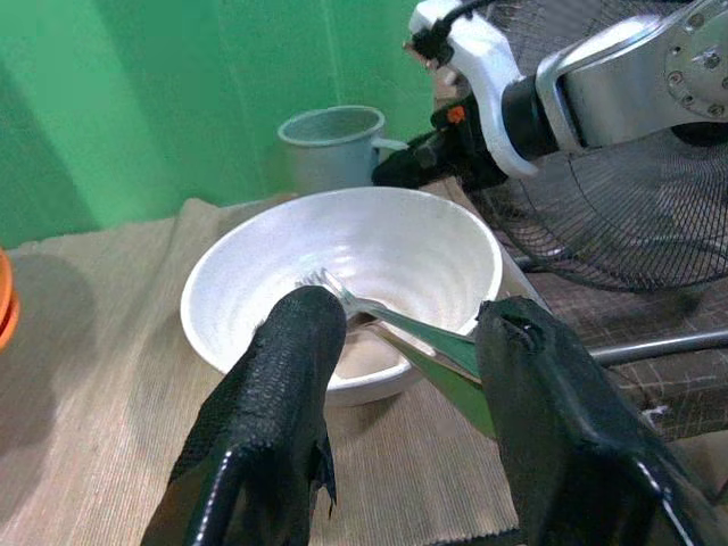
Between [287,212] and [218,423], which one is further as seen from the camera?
[287,212]

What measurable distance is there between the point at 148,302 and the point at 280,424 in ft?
0.97

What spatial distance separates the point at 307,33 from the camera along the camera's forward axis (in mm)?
352

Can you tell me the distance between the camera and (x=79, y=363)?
0.28 meters

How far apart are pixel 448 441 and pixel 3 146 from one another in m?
0.40

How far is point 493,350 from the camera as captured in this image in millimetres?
90

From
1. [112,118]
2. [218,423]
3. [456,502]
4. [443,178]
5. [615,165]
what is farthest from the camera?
[615,165]

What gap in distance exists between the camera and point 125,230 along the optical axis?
16.18 inches

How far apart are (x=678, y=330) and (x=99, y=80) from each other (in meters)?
0.64

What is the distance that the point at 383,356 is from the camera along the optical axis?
234 mm

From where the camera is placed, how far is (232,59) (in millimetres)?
355

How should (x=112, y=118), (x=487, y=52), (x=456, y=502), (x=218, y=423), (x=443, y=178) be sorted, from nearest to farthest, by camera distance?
1. (x=218, y=423)
2. (x=456, y=502)
3. (x=487, y=52)
4. (x=443, y=178)
5. (x=112, y=118)

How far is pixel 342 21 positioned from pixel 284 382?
1.161ft

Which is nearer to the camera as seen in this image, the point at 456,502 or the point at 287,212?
the point at 456,502

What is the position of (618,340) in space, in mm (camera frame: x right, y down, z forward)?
(295, 79, 548)

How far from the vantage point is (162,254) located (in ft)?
1.22

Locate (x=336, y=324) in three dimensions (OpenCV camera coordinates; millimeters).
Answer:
(-7, 10, 92)

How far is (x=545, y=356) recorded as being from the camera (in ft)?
0.23

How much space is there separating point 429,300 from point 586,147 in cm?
11.2

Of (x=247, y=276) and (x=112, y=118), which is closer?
(x=247, y=276)

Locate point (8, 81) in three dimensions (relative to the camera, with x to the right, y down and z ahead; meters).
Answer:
(-0.266, -0.142, 0.340)

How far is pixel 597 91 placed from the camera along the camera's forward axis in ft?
0.70

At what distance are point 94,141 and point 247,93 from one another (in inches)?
5.13
